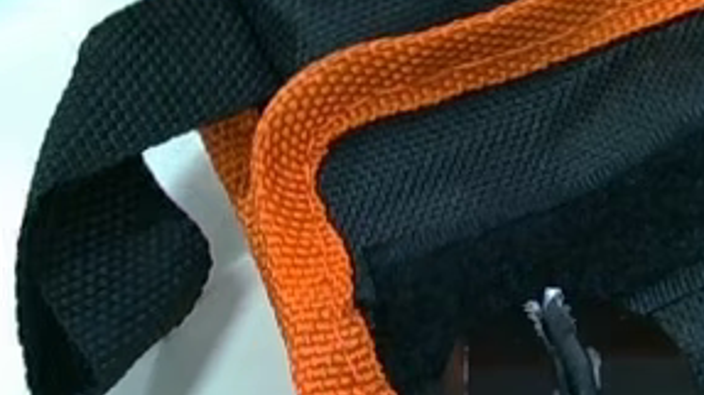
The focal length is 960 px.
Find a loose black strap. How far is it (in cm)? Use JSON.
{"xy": [106, 253], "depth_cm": 10.9}
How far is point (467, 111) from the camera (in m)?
0.11
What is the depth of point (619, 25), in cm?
11.1
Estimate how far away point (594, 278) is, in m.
0.10
